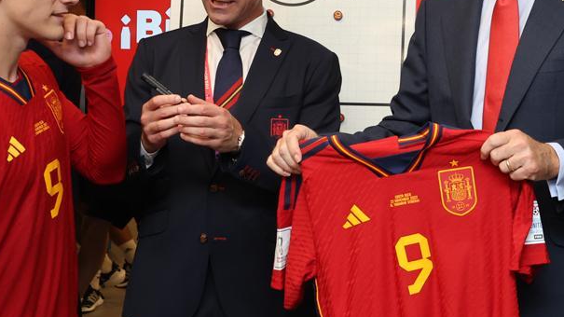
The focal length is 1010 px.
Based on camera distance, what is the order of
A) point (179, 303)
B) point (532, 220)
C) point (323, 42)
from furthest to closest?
point (323, 42) > point (179, 303) > point (532, 220)

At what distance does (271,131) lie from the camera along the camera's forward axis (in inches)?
99.1

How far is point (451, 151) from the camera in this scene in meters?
2.04

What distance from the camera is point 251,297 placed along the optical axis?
8.13 ft

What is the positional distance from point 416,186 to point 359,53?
5.55 ft

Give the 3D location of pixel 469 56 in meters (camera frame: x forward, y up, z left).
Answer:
(2.12, 0.22, -0.40)

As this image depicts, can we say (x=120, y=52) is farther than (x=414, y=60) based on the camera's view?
Yes

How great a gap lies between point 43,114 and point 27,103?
60 millimetres

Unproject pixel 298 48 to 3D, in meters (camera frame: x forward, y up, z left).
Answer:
(2.61, 0.29, -0.04)

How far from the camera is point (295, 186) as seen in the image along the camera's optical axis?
2.18 metres

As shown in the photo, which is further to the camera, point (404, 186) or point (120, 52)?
point (120, 52)

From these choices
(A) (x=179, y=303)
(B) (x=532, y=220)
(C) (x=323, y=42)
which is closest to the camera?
(B) (x=532, y=220)

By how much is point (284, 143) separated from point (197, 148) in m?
0.47

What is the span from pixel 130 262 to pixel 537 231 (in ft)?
17.5

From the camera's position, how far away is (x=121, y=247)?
22.4ft

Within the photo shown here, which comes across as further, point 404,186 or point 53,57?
point 53,57

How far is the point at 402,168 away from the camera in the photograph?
209 centimetres

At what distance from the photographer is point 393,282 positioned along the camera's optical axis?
208 cm

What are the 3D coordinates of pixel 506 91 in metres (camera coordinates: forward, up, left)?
(2.03, 0.14, -0.46)

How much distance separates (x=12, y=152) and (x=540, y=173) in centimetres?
102

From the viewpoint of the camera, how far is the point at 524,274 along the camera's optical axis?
203cm

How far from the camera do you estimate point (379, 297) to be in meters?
2.07

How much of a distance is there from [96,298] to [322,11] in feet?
10.5
